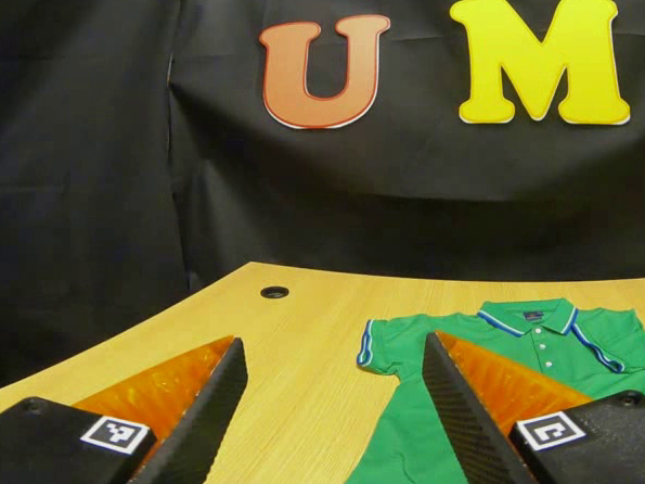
Query: Find the distance between pixel <86, 143> and the green polo shirt at <413, 444>. Tell me briefly.
Result: Approximately 843 millimeters.
Query: Is the separation between the wooden desk at <305, 380> and the camera under 500 millimeters?
Result: yes
Query: Depth to pixel <86, 143>, please. Answer in a sentence.
Result: The depth is 623 millimeters.
Query: Is pixel <553, 231> or is the green polo shirt at <413, 444> the farther one from the camera? Answer in a sentence.
Result: Pixel <553, 231>, it's more distant.
Query: Find the distance between pixel <157, 83> and the camera. Tell me briefly.
Result: Looks like 723 millimeters.
Query: Is pixel <253, 311> nearer than 890 millimeters to the camera or not?
Result: yes
Query: Under 1000 millimeters from the camera, pixel <545, 269>?
Result: yes
Query: What depth would a depth sensor at the camera report for pixel <411, 3>? Tell me briefly.
Result: Estimated at 545 millimeters.
